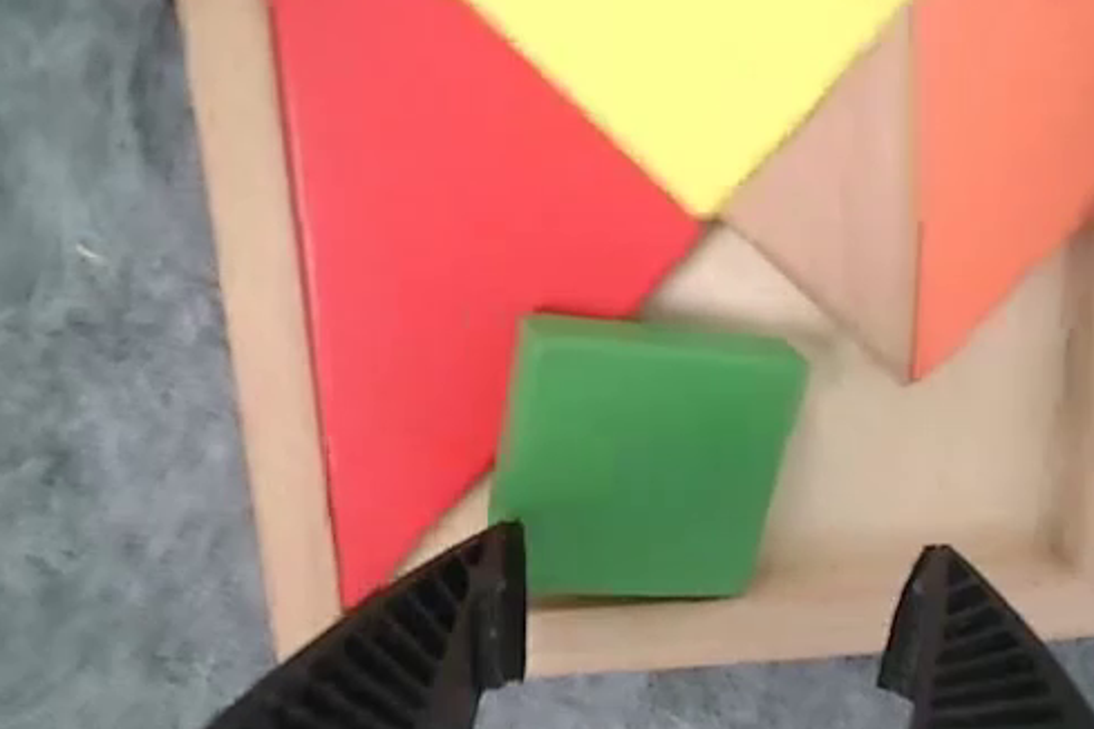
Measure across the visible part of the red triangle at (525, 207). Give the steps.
Physical size ≈ 4.4 cm
Edges: (302, 235), (660, 191)
Size in pixels = √((660 − 302)² + (235 − 191)²) = 361 px
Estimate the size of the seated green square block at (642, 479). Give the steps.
Physical size ≈ 3.8 cm
Edges: (628, 596), (662, 325)
Size in pixels = √((662 − 628)² + (596 − 325)²) = 273 px
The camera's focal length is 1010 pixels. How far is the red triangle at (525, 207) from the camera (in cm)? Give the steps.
Distance = focal length × physical size / size in pixels = 1010 × 4.4 / 361 = 12.3 cm
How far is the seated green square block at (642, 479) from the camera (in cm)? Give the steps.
Distance = focal length × physical size / size in pixels = 1010 × 3.8 / 273 = 14.1 cm
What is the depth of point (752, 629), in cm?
14.4
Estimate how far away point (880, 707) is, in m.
0.154
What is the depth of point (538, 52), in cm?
12.0
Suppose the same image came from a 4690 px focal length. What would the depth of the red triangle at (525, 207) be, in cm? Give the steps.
Distance = focal length × physical size / size in pixels = 4690 × 4.4 / 361 = 57.2 cm
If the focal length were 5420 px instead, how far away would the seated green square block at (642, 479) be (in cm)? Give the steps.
Distance = focal length × physical size / size in pixels = 5420 × 3.8 / 273 = 75.4 cm
